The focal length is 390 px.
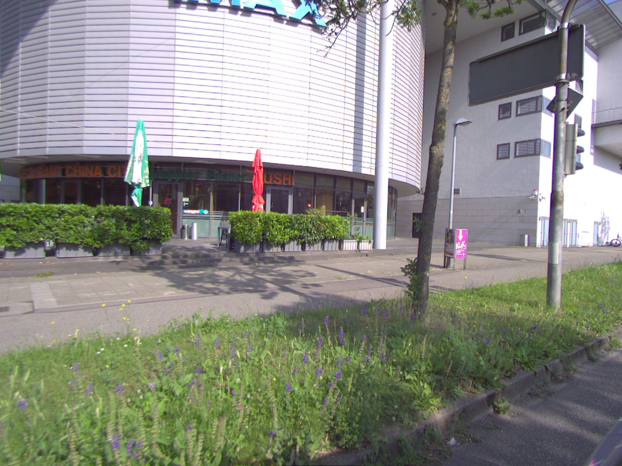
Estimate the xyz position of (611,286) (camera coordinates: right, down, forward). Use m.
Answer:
(6.28, 1.08, 7.92)

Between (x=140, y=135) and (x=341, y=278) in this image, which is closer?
(x=341, y=278)

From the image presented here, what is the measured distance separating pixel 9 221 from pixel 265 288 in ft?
20.3

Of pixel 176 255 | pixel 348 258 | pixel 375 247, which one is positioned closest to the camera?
pixel 176 255

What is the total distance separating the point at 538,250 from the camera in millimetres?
21426

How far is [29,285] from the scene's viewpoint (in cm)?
722

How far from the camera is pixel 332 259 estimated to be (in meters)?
13.4

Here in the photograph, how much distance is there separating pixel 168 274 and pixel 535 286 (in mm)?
7953

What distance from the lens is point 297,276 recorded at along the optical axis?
919 cm

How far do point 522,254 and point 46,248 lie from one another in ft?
62.4

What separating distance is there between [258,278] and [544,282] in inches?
255

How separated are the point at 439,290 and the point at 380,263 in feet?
13.8

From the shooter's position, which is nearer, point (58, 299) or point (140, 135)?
point (58, 299)

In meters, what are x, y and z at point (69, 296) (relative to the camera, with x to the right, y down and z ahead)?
(-3.97, 1.01, 6.48)

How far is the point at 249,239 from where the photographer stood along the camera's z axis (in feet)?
41.0

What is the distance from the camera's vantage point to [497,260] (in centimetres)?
1475

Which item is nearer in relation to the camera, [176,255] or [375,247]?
[176,255]

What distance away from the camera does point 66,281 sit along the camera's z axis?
774 cm

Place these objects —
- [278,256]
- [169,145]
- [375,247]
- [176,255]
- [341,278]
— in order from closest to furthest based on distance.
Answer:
[341,278] → [176,255] → [278,256] → [169,145] → [375,247]

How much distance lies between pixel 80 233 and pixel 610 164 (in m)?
42.3

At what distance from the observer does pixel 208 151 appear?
1586cm

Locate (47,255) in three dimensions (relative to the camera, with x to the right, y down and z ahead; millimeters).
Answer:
(-6574, 550, 9823)

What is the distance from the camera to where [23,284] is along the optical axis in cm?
733
